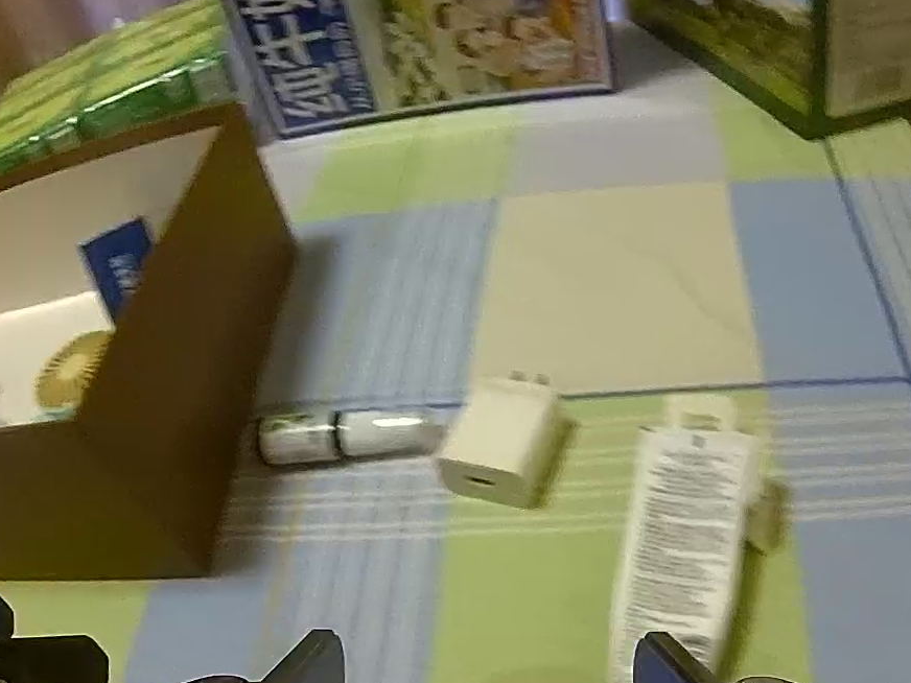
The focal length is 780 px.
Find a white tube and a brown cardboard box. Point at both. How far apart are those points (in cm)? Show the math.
White tube: at (685, 554), depth ~ 28.2 cm
Brown cardboard box: at (74, 501), depth ~ 30.4 cm
Gap in the image plane ~ 25.3 cm
Depth gap = 30.4 - 28.2 = 2.2 cm
Total distance = sqrt(gap in the image plane**2 + depth gap**2) = sqrt(25.3**2 + 2.2**2) = 25.4 cm
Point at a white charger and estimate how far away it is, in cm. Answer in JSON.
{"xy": [505, 444], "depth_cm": 33.9}
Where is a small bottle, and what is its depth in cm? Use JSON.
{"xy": [351, 436], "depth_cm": 37.0}
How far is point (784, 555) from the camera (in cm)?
30.7
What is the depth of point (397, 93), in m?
0.570
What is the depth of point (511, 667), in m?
0.300
